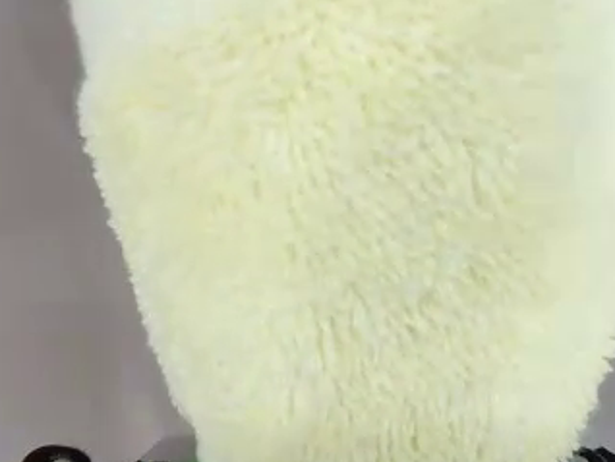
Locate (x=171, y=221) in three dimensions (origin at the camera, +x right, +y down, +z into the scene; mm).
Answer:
(-17, -1, 88)

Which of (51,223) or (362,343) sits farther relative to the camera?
(51,223)

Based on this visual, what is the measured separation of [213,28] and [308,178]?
2.1 cm

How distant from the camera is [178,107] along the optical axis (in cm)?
8.2

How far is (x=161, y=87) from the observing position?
8.2cm

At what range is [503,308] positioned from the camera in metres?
0.084

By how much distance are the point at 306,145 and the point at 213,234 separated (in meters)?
0.017

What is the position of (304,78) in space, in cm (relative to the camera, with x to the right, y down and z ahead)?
(0.0, -1.7, 7.6)

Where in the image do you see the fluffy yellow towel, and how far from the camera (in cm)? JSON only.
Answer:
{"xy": [370, 200], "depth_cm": 7.9}

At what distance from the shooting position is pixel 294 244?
8.2 cm

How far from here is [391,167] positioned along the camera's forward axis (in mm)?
77

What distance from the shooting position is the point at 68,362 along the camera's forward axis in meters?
0.236

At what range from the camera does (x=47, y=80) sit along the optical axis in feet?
0.686

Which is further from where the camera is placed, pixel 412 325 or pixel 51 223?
pixel 51 223

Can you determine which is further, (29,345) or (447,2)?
(29,345)

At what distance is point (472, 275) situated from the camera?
0.082 m
